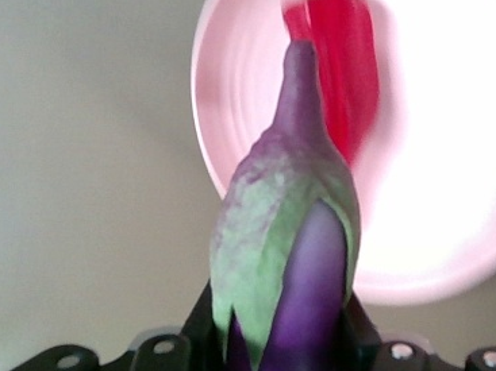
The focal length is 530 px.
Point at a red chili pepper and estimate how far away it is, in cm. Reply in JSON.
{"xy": [341, 50], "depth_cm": 25.8}
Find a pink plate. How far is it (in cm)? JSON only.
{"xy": [473, 124], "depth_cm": 25.2}
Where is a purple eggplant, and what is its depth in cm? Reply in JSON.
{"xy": [283, 302], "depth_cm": 11.9}
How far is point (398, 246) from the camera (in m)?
0.279
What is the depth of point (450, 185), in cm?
26.4
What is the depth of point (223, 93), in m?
0.306
